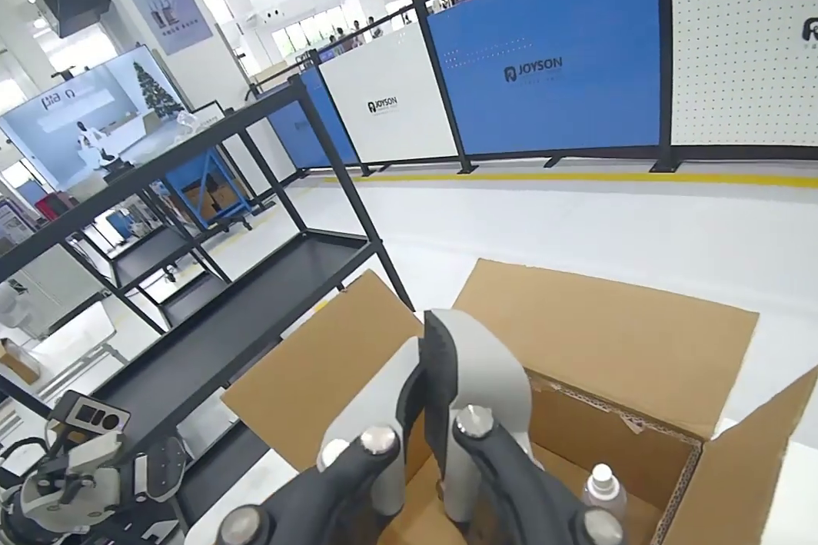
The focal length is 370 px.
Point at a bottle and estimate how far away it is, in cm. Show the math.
Pixel: (601, 492)
Edge pixels: (587, 480), (627, 499)
Size in pixels = sqrt((627 - 587)**2 + (499 - 480)**2) = 44 px
Actual size ~ 3.8 cm
Depth = focal length * actual size / size in pixels = 370 * 3.8 / 44 = 32.0 cm
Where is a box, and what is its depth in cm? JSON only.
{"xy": [632, 373], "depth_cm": 32.5}
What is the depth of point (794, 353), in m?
1.068
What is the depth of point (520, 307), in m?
0.421
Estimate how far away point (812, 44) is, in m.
1.329
